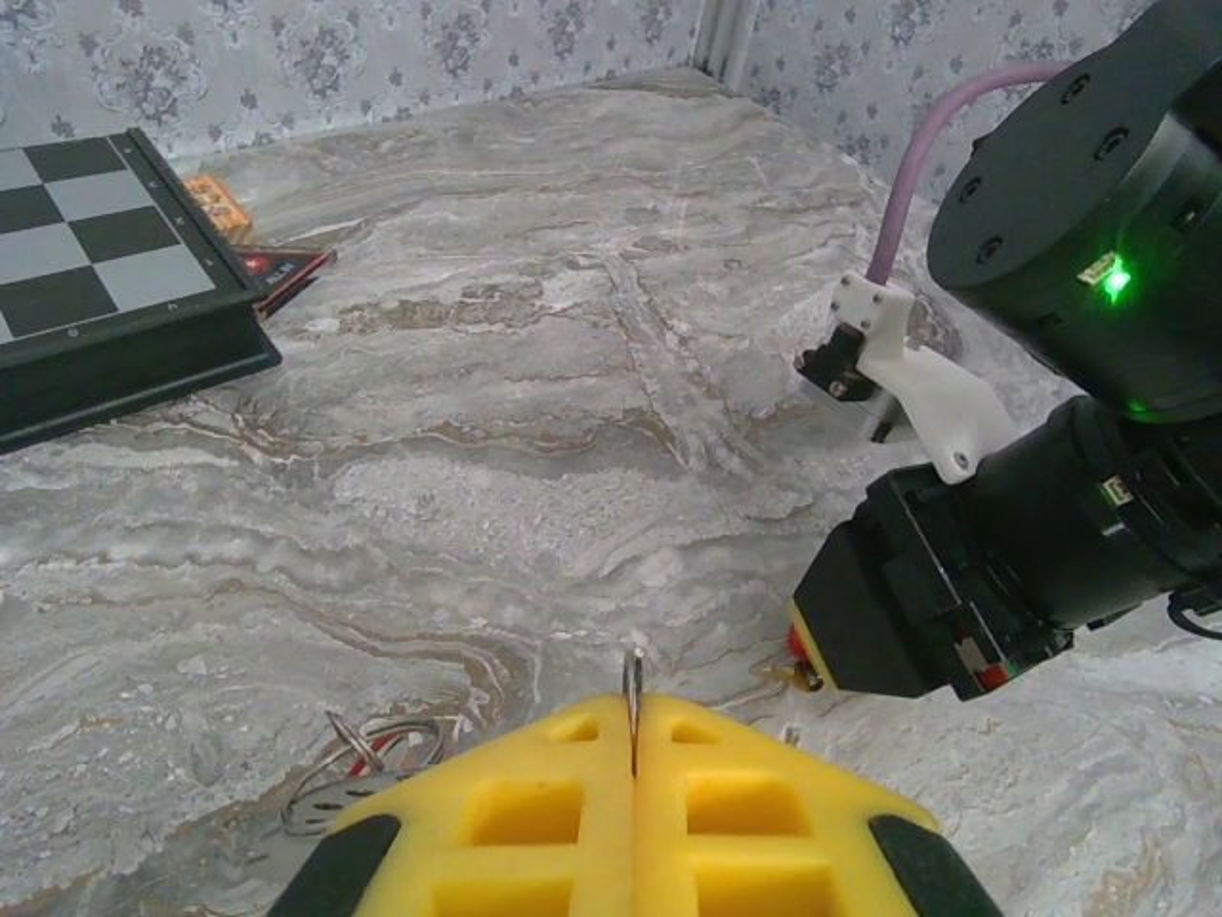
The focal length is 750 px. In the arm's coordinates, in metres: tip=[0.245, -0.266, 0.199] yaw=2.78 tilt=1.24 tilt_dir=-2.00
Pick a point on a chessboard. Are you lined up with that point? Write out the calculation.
Chessboard: pixel (98, 289)
Going straight down, the gripper lands: below the picture
Gap right in the picture ≈ -0.220 m
Gap up in the picture ≈ 0.248 m
Picture right, in the arm's axes = (cos(yaw), sin(yaw)) = (cos(2.78), sin(2.78)) = (-0.935, 0.354)
Picture up, in the arm's axes = (-sin(yaw), cos(yaw)) = (-0.354, -0.935)
Move = gap right × picture right + gap up × picture up = -0.220 × (-0.935, 0.354) + 0.248 × (-0.354, -0.935) = (0.118, -0.310) m
New position = tip + move = (0.245, -0.266) + (0.118, -0.310) = (0.363, -0.576) m
Length of the move = √(0.118² + (-0.310)²) = 0.332 m
Lined up (within 0.02 m)? 0.332 ≥ 0.02, so no
